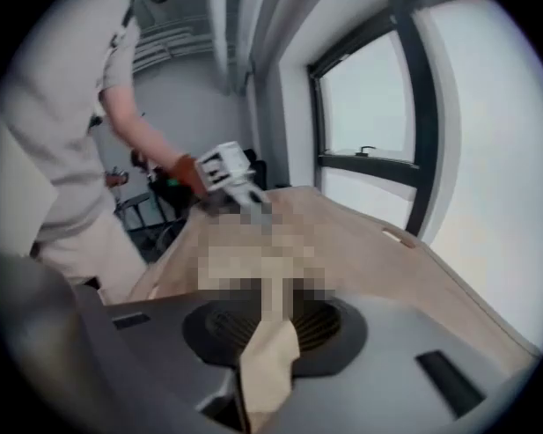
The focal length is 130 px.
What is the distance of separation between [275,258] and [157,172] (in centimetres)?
135.1

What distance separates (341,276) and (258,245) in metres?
0.219

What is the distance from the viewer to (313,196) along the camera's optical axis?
0.682 m

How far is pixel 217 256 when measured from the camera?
0.326 metres

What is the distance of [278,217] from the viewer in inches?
19.94

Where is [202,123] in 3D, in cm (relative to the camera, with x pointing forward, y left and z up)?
(161.1, 104.2, 139.2)

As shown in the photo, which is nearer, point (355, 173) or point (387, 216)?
point (387, 216)

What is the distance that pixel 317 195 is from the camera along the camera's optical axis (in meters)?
0.683

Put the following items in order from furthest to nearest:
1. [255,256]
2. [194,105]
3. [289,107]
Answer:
1. [194,105]
2. [289,107]
3. [255,256]

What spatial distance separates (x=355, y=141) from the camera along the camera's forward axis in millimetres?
747

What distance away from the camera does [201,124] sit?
63.33 inches

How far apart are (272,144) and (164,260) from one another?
5.059 ft

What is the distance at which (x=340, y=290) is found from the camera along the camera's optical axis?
0.682 ft

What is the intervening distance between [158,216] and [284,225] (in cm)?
218.9

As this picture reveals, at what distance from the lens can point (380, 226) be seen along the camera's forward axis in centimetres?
36.4

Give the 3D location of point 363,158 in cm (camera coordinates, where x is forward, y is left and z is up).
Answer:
(67.3, -56.4, 36.1)

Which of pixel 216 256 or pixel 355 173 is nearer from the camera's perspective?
pixel 216 256

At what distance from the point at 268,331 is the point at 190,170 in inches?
12.25

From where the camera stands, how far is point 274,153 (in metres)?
1.473

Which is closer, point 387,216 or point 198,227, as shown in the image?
point 198,227

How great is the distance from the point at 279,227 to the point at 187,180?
29.9 centimetres

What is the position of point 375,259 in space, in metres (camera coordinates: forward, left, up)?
(0.257, -0.244, -0.102)

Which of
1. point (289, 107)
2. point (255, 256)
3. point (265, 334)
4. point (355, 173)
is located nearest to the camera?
point (265, 334)
